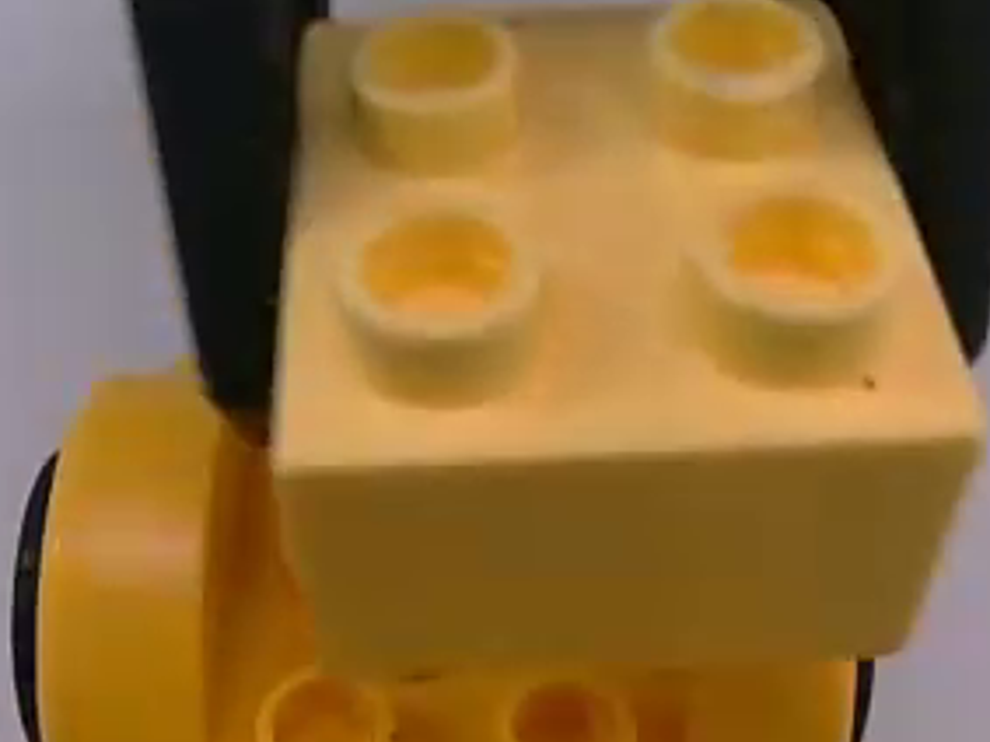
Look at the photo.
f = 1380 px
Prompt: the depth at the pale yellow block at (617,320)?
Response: ~6.6 centimeters

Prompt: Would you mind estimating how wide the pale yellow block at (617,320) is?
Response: ~3.2 centimeters

